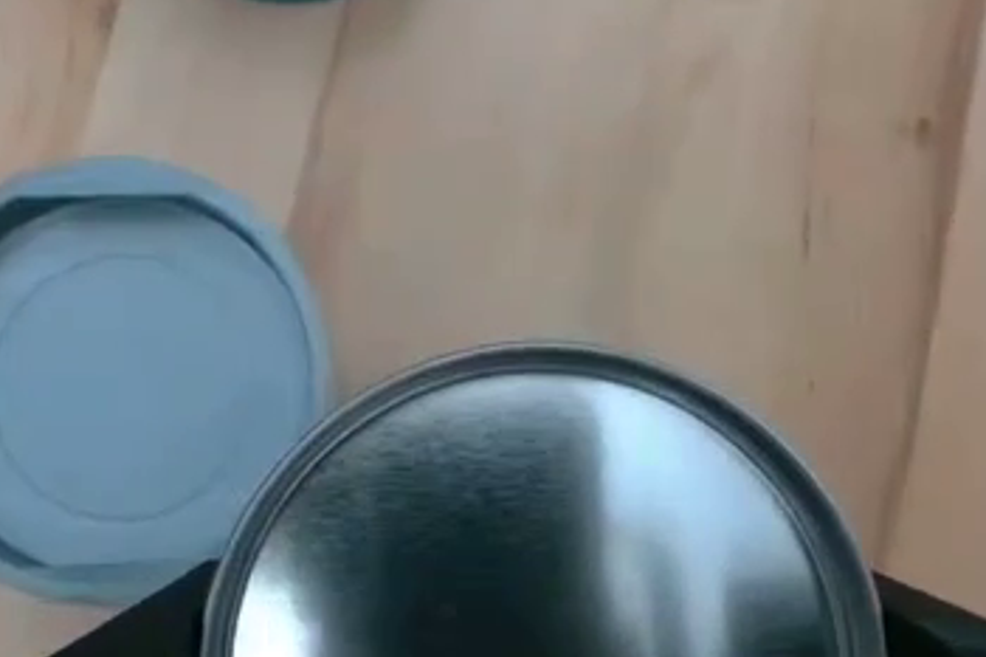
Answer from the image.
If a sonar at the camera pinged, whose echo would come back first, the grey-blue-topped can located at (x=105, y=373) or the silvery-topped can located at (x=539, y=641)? the silvery-topped can
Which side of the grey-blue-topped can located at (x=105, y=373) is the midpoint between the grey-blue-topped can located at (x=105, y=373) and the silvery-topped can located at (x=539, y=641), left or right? right
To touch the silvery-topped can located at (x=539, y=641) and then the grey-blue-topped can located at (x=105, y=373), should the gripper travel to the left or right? left
